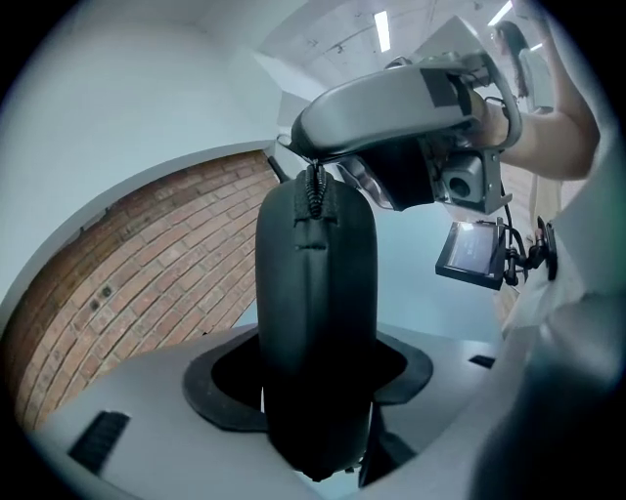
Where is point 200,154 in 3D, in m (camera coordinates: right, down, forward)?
(-0.473, -0.400, 0.471)

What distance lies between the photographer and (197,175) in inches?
21.89

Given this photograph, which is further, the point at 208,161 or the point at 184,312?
the point at 208,161

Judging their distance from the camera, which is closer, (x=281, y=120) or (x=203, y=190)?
(x=203, y=190)

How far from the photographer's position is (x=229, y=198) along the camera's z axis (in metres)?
0.681

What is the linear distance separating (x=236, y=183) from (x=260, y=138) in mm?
297

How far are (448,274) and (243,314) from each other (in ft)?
2.378

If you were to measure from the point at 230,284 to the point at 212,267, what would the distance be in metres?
0.111

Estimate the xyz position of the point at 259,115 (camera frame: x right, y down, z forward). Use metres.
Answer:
(-0.321, -0.822, 0.693)

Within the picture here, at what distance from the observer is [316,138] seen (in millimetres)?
53

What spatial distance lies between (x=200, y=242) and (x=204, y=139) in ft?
1.484

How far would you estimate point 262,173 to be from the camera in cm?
88.2

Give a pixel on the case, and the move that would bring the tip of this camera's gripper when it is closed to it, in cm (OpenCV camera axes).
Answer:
(316, 294), offset (-0.6, -3.6, -5.5)

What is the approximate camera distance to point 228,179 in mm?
688

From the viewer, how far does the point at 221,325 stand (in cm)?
53.3

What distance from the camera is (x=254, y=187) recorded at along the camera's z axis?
0.818m

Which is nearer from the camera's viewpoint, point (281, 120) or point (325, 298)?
point (325, 298)

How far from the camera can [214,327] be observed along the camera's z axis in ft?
1.670
